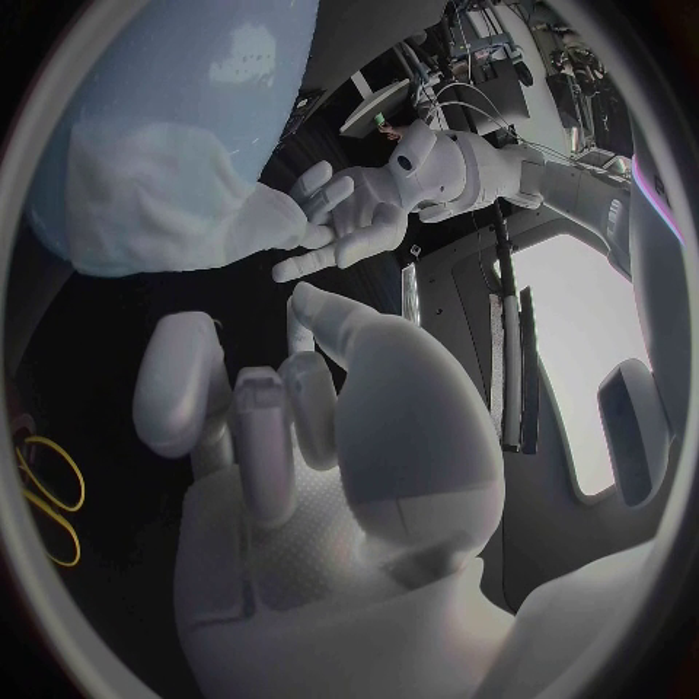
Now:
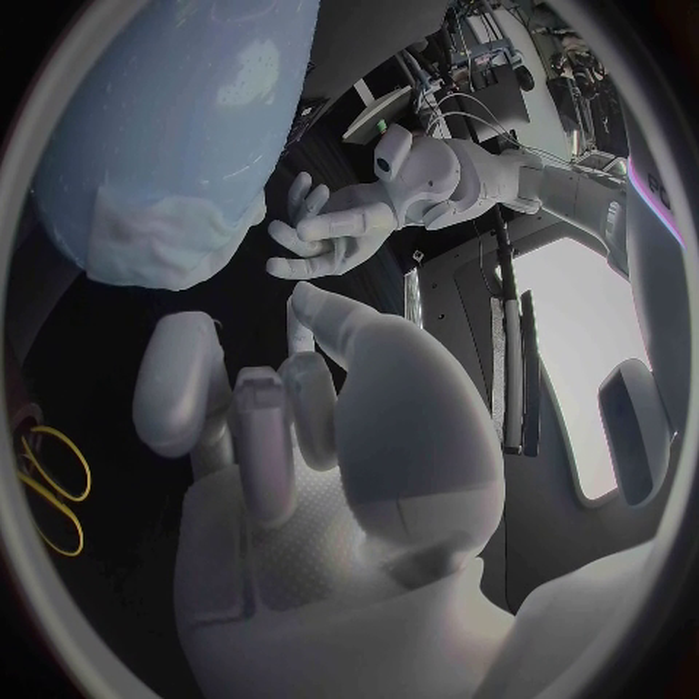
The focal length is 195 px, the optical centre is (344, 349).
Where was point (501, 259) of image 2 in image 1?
[500, 255]
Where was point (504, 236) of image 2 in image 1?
[503, 231]
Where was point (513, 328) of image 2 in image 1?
[512, 324]
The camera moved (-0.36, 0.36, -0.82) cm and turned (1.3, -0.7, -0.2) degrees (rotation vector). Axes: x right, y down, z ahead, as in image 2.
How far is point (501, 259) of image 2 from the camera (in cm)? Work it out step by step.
Match in image 1: (500, 255)
Lens distortion: too large to triangulate
Depth by eye ≈ 48.5 cm
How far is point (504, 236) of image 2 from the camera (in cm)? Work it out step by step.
Match in image 1: (503, 231)
Lens distortion: too large to triangulate
Depth by eye ≈ 47.4 cm
